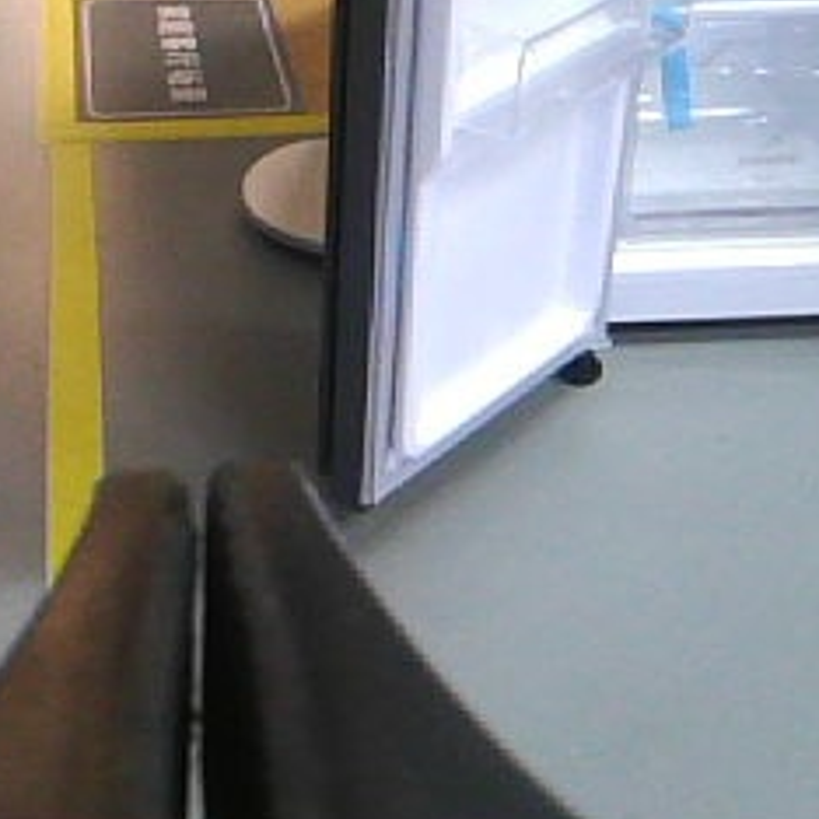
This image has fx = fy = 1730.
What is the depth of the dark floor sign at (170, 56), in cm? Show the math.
Physical size ≈ 28.3 cm
Edges: (81, 58), (281, 54)
Size in pixels = √((281 - 81)² + (58 - 54)²) = 200 px
Depth = focal length × physical size / size in pixels = 1730 × 28.3 / 200 = 244.8 cm
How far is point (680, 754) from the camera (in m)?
1.30
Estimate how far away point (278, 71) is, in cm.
240.0
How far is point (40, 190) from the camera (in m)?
2.09
